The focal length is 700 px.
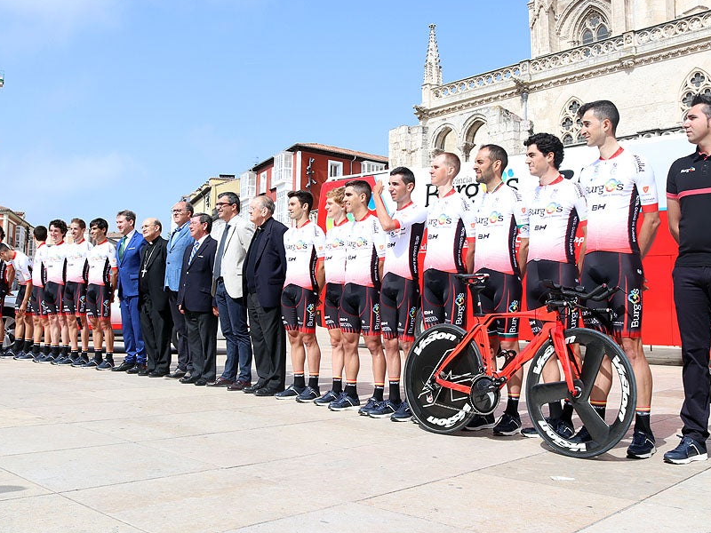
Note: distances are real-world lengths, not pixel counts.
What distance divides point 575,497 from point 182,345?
22.4 ft

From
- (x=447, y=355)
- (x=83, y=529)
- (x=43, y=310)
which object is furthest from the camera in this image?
(x=43, y=310)

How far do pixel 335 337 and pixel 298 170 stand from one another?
50.0 m

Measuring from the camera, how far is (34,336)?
12.0 meters

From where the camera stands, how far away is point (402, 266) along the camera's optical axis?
6.42 m

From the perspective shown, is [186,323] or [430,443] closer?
[430,443]

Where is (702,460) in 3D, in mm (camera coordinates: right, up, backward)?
(2311, -1293, -4625)

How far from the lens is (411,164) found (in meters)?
37.6

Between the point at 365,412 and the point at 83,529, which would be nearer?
the point at 83,529

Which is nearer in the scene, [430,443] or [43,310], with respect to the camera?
[430,443]

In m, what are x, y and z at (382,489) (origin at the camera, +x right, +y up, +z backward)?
(0.15, -1.22, -3.82)

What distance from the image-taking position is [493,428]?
5.68m

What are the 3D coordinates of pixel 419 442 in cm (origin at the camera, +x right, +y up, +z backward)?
(48, -133, -525)

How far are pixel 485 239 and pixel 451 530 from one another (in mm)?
3254

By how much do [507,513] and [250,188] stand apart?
63.8 meters

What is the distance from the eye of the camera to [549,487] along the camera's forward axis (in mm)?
3917

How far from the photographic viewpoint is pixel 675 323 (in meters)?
11.8

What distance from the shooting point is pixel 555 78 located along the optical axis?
34808mm

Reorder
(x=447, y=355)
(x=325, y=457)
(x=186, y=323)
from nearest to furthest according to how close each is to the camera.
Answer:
1. (x=325, y=457)
2. (x=447, y=355)
3. (x=186, y=323)

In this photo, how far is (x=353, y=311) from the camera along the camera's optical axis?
6.88 metres

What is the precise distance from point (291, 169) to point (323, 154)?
124 inches

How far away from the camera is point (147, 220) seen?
10.4 meters

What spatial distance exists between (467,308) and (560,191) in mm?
1297
